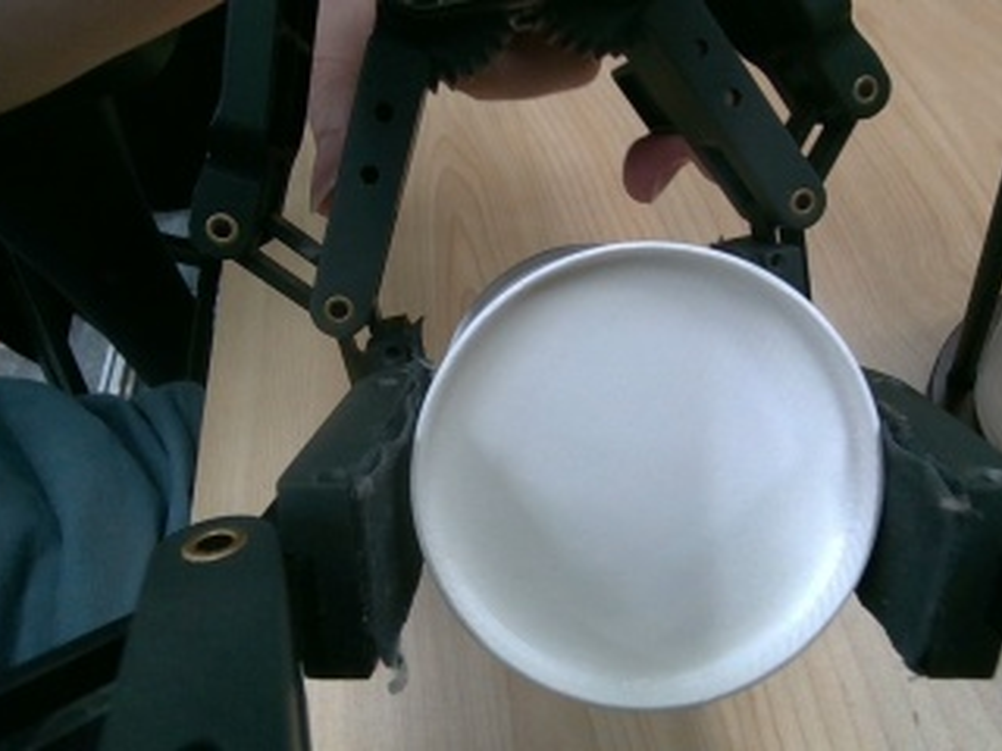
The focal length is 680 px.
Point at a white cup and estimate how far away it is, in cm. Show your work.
Position in the image: (649, 461)
Opposite edges: (414, 475), (881, 475)
Size in the image = 881 - 414 = 467 px
Actual size ≈ 5.5 cm
Depth = focal length × actual size / size in the image = 680 × 5.5 / 467 = 8.0 cm
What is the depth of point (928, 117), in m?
0.288
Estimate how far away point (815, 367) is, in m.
0.081
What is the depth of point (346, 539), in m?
0.069
